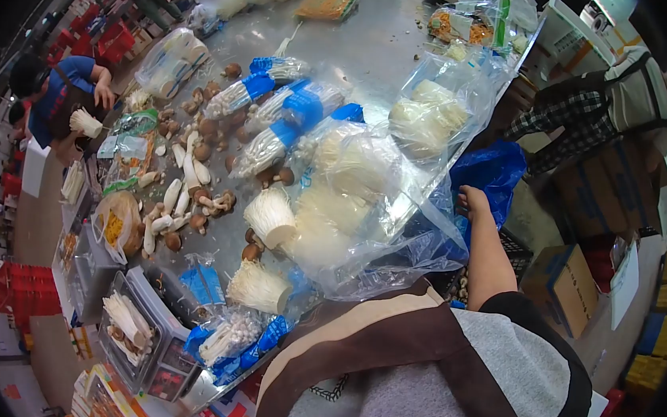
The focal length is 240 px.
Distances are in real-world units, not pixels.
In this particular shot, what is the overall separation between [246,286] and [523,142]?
6.294ft

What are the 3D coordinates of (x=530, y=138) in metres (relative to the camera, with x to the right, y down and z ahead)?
(1.440, -0.516, 1.288)

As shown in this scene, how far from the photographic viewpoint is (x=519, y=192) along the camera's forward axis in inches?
50.87

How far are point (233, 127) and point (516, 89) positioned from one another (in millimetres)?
1840

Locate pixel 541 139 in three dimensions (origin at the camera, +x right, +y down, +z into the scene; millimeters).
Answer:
(1553, -519, 1261)

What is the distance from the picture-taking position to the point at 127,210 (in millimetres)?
538

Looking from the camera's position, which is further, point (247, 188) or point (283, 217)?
point (247, 188)

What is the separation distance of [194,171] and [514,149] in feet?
3.03

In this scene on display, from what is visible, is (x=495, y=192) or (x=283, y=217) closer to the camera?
(x=283, y=217)

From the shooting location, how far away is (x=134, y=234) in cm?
56.0

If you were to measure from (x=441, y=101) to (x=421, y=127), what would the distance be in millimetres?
84

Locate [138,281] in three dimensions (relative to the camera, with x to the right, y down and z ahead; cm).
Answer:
(-53.2, 19.8, 48.8)

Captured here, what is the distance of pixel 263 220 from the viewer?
1.501ft

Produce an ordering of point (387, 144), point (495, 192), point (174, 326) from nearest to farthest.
point (387, 144)
point (174, 326)
point (495, 192)

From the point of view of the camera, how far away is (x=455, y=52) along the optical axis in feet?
1.69

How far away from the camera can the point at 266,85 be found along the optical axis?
555mm

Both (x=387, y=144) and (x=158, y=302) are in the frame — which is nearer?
(x=387, y=144)

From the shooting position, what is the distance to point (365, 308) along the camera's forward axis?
0.21 m

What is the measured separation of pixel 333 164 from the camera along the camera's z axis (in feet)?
1.31

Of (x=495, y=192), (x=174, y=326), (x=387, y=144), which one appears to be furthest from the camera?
(x=495, y=192)

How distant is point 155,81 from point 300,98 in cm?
61.6

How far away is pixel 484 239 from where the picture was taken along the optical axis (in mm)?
396

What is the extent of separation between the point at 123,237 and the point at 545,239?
207.3cm
